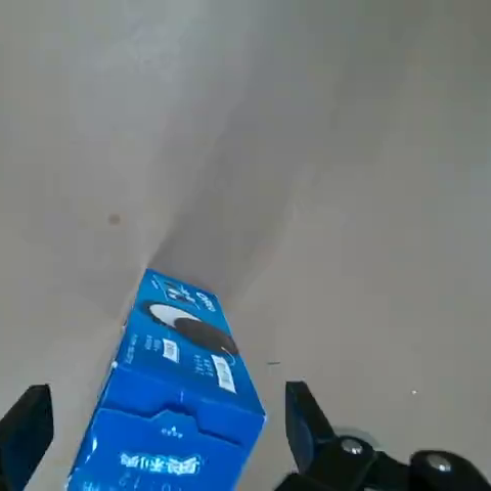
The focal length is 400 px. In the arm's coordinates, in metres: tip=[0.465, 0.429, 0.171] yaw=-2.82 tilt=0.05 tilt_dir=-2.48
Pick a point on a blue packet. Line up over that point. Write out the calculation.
Blue packet: pixel (177, 395)
Where the gripper would land: (172, 385)
Offset right in the image ≈ 0.003 m
Offset up in the image ≈ 0.003 m
Image right, in the arm's axes = (cos(yaw), sin(yaw)) = (cos(-2.82), sin(-2.82)) = (-0.949, -0.316)
Image up, in the arm's axes = (-sin(yaw), cos(yaw)) = (0.316, -0.949)
Move = offset right × image right + offset up × image up = 0.003 × (-0.949, -0.316) + 0.003 × (0.316, -0.949) = (-0.002, -0.004) m
Target = tip + move = (0.465, 0.429) + (-0.002, -0.004) = (0.463, 0.425) m
Length of the move = √((-0.002)² + (-0.004)²) = 0.004 m
Already lined up (within 0.02 m)? 0.004 < 0.02, so yes
